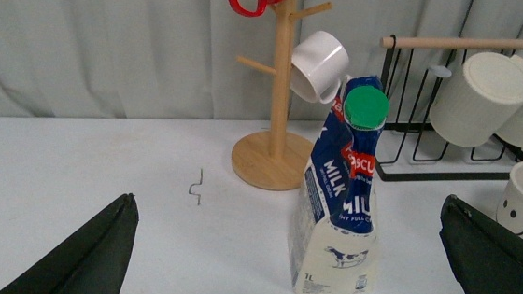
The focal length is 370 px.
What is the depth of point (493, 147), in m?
0.55
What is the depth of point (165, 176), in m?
0.50
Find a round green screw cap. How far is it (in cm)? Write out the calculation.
Location: (365, 105)
Opposite edges: (344, 107), (388, 107)
Size in the image = 388 - 344 = 44 px
Physical size ≈ 3.1 cm
Depth = focal length * physical size / size in the image = 370 * 3.1 / 44 = 26.1 cm
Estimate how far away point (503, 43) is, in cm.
46.8
